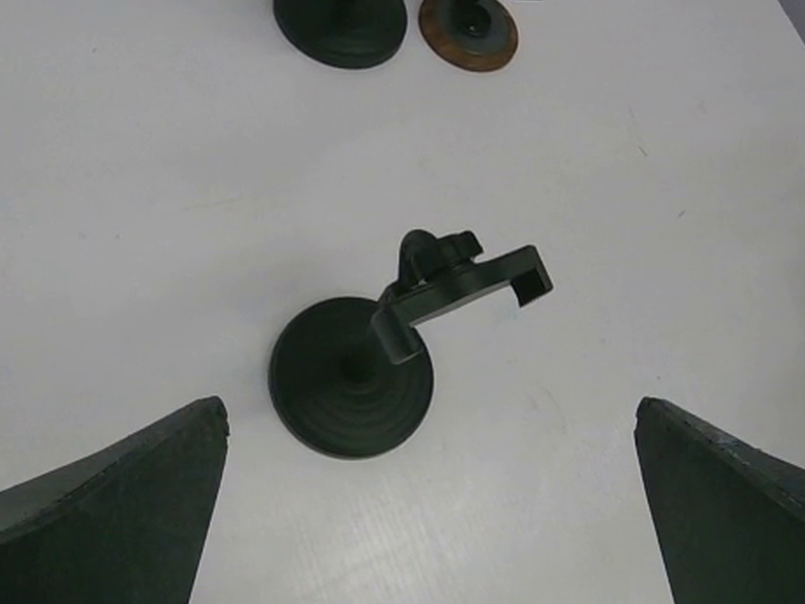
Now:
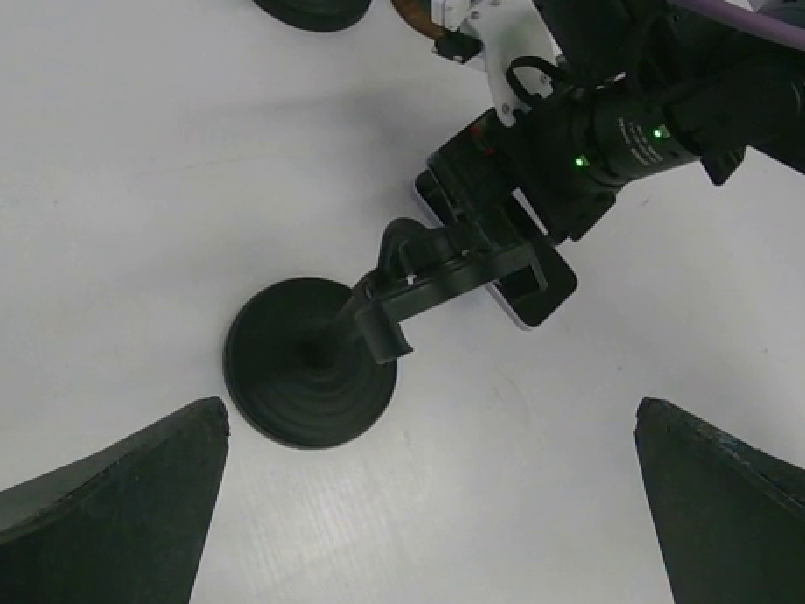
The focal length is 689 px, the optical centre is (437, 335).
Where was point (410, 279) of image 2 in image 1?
[421, 284]
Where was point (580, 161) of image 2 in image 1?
moved
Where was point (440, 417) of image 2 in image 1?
[477, 428]
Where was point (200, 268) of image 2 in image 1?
[247, 292]
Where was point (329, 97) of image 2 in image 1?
[366, 129]
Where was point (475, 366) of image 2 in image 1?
[510, 378]
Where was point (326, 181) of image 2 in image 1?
[363, 207]
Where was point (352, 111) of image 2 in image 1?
[387, 140]
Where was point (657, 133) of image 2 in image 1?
moved
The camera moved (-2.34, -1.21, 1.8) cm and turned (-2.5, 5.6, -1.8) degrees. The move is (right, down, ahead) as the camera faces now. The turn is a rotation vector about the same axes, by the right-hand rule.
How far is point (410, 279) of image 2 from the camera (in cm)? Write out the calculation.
Same point in image 1: (421, 284)
Lens distortion: small
Without the rotation = (421, 284) rotated by (2.5, -5.6, 1.8) degrees = (355, 252)
Shift in x = 355 − 410 = -55 px
Pixels from centre = 355 − 437 = -82 px
Depth = (focal length × move right − pixels from centre × move ahead) / shift = (689 × (-2.34) − (-82) × 1.8) / (-55) = (-1612.26 − (-147.6)) / (-55) = -1464.66 / (-55) = 26.6 cm
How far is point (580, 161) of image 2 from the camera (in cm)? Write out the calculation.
Same point in image 1: it moved, so can't triangulate
Estimated depth ≈ 39.3 cm
